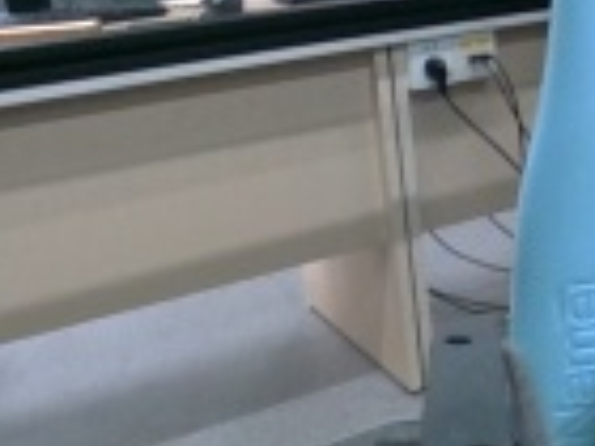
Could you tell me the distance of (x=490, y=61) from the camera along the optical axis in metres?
1.647

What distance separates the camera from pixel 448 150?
5.583 ft

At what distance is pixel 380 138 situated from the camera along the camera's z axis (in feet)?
5.428

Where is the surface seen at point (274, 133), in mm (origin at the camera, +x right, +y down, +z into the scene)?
(-31, -145, 1601)

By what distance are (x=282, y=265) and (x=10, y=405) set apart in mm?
792

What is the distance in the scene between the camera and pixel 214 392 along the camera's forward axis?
6.586 ft

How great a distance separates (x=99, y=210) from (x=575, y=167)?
1.498 meters

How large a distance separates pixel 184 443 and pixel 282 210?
1.729ft

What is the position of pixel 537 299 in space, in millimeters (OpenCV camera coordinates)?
(24, 7, 89)

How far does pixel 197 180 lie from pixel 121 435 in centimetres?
61.9

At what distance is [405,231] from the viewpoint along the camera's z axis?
171.6cm

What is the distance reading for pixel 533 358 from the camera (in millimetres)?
90

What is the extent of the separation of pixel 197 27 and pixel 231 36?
0.121ft

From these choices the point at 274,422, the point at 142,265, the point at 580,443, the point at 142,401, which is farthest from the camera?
the point at 142,401

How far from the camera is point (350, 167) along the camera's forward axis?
65.57 inches

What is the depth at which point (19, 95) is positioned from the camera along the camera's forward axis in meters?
0.982

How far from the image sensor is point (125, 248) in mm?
1579

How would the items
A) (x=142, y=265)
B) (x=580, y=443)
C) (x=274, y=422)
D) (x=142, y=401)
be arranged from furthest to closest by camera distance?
(x=142, y=401) → (x=274, y=422) → (x=142, y=265) → (x=580, y=443)

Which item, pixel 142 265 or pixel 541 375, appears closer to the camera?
pixel 541 375

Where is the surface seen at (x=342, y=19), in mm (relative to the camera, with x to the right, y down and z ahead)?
(55, -225, 1069)

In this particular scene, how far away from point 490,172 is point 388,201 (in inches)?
8.35

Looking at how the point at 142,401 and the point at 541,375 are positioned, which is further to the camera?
the point at 142,401

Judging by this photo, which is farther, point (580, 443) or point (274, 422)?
point (274, 422)
